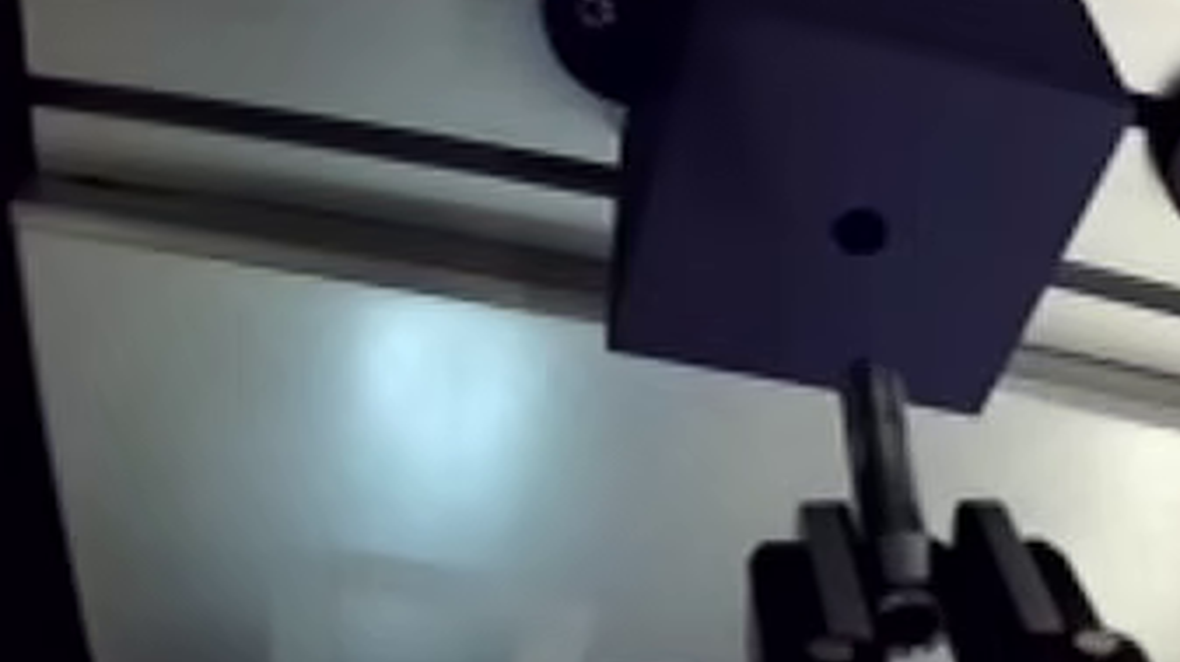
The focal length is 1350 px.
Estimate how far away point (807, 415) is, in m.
0.344
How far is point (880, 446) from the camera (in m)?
0.191
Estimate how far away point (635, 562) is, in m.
0.387
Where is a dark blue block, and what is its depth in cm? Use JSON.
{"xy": [880, 113], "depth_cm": 21.0}
